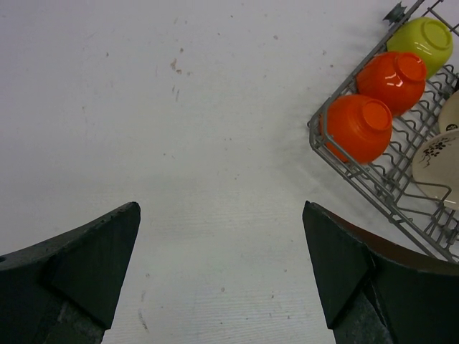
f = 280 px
Should the operator aim the camera further left or right to push the dish rack located at <397, 184> out of the frame sooner?
A: right
B: left
-> B: left
Which direction, left or right, would a camera pan that heads toward the patterned plate located at <435, 160>?
A: left
B: right
-> B: right
